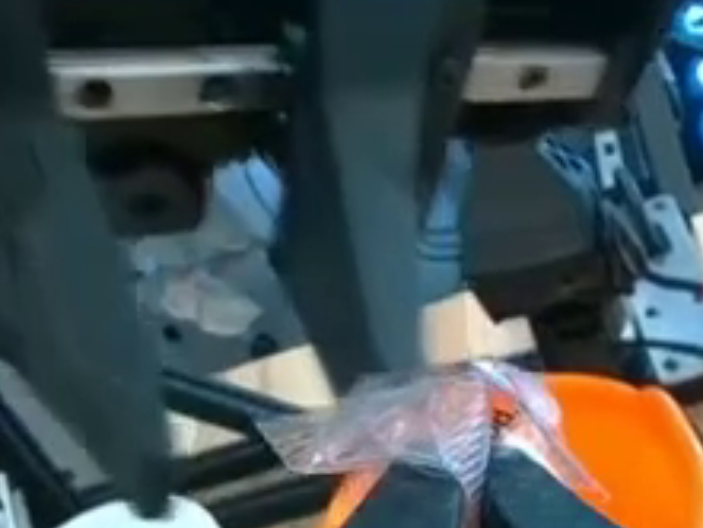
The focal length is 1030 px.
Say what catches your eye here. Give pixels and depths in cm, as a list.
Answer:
- wrapped candy (408, 424): 10.4 cm

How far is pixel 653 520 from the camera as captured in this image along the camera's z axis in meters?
0.435

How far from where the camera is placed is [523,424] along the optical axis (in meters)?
0.105

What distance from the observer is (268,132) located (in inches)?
7.28

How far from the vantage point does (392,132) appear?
0.495 feet

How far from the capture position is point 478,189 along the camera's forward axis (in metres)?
0.556

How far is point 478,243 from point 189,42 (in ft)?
1.299

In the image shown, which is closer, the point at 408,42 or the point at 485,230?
the point at 408,42

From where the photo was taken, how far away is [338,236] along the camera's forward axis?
5.69 inches

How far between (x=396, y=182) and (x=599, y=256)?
0.431m

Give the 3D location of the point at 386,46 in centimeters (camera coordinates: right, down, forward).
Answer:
(0.5, -3.2, 15.5)

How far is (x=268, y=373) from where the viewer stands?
80.9cm

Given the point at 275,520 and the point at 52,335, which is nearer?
the point at 52,335

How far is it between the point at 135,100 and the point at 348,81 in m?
0.038

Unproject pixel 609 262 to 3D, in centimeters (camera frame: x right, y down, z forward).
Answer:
(13.9, -0.1, 55.4)

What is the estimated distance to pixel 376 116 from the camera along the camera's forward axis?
0.152m

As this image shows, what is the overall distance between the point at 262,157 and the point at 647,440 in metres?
0.290
